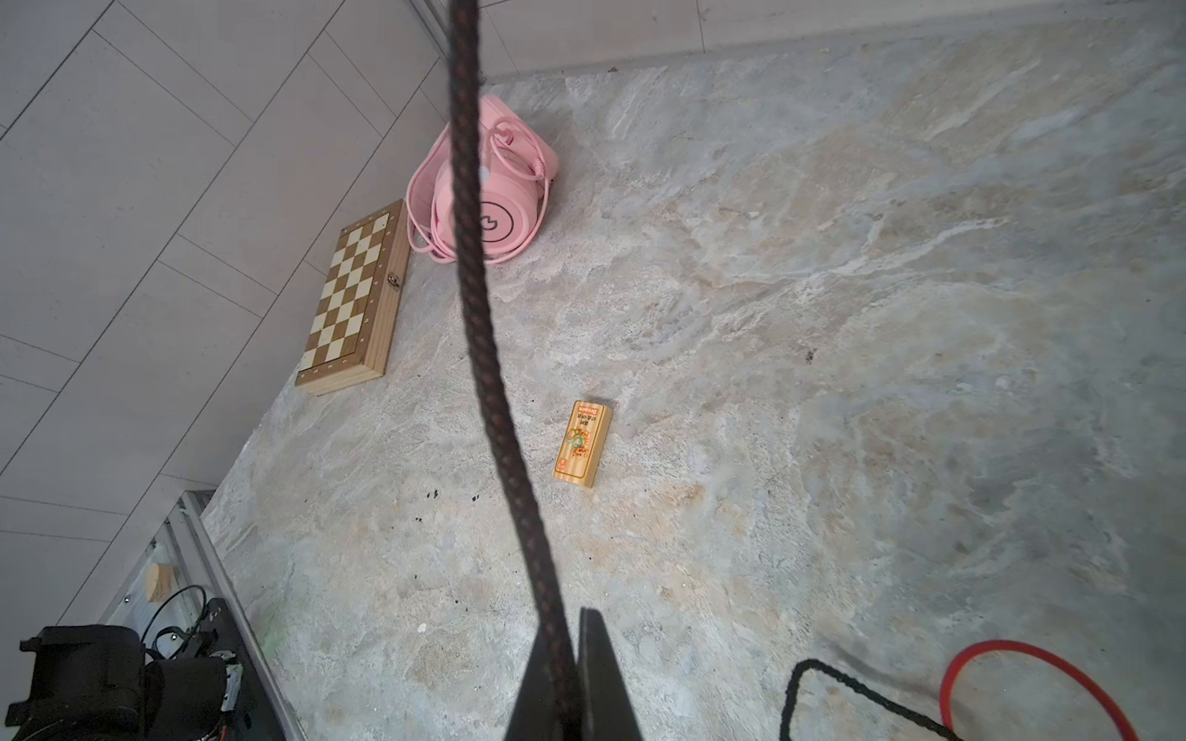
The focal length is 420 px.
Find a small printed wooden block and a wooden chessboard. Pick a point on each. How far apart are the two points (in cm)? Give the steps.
Small printed wooden block: at (581, 443), depth ≈ 31.6 cm
Wooden chessboard: at (353, 301), depth ≈ 51.8 cm
Difference in the image plane ≈ 31.5 cm
Depth difference = 51.8 − 31.6 = 20.2 cm
Distance = √(difference in the image plane² + depth difference²) = √(31.5² + 20.2²) = 37.4 cm
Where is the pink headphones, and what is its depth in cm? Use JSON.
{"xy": [495, 192], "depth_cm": 38.6}
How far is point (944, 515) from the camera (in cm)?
21.9
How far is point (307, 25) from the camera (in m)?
0.533
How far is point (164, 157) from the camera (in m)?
0.478
